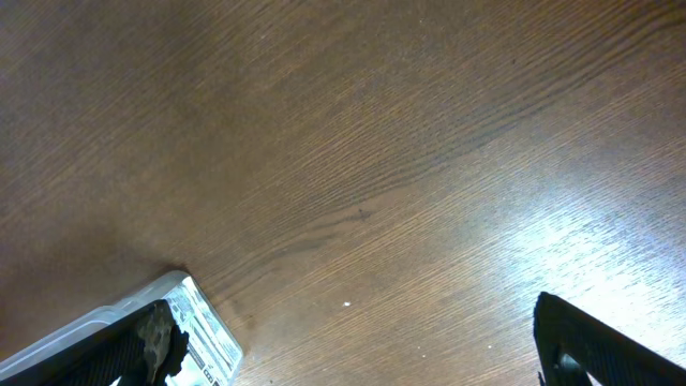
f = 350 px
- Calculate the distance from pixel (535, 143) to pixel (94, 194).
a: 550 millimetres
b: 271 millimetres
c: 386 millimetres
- c
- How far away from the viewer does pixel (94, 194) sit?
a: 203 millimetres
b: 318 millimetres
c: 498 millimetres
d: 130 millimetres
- b
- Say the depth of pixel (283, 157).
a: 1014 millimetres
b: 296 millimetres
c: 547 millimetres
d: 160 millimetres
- b
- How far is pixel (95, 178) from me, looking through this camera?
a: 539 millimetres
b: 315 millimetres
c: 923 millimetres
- b
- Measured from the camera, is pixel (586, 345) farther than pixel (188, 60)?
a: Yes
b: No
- b
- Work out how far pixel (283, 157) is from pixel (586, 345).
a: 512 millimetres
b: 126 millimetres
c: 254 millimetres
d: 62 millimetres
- c
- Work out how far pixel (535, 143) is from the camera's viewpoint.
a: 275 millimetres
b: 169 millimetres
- a
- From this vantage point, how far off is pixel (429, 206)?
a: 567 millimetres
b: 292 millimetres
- b
